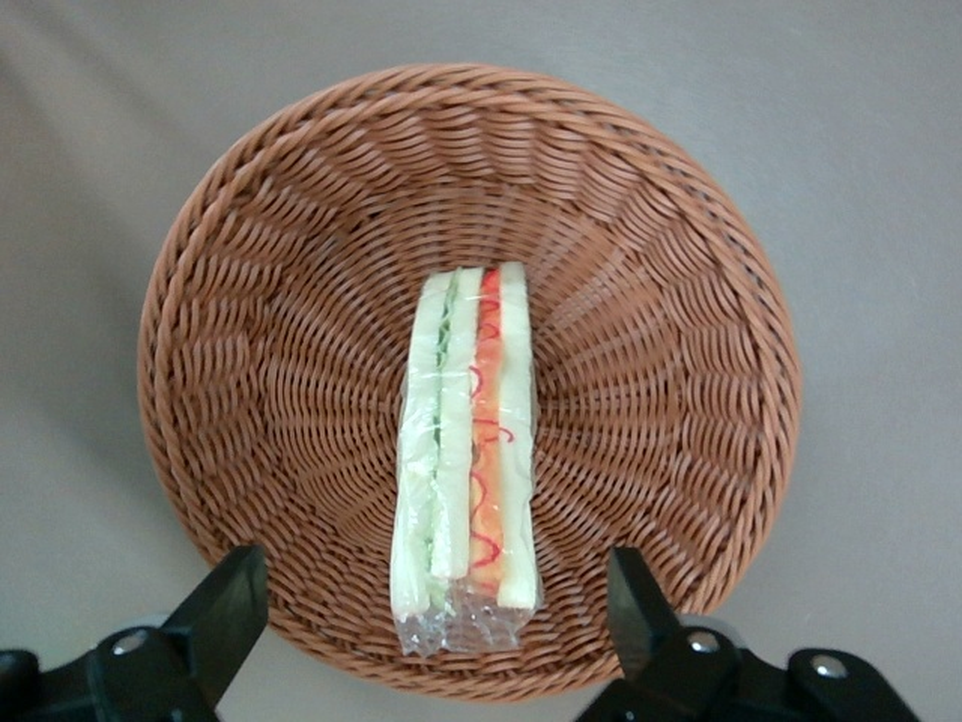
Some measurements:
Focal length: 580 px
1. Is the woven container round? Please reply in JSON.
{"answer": "yes"}
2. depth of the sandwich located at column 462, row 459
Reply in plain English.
Estimated at 21.0 cm.
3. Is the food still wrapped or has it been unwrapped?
Still wrapped
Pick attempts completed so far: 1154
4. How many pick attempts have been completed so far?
So far, 1154 pick attempts have been completed.
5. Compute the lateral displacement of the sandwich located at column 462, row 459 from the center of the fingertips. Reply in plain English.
Something like 0.4 cm right.
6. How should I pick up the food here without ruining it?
Gently, without squeezing it
